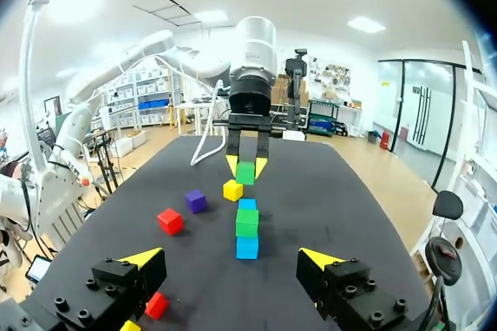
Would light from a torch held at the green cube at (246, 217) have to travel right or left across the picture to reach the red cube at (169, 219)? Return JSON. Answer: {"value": "left"}
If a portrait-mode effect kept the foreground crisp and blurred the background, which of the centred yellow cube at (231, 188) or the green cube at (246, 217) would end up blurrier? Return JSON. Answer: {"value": "the centred yellow cube"}
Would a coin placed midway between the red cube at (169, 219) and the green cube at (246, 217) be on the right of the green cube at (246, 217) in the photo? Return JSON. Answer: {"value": "no"}
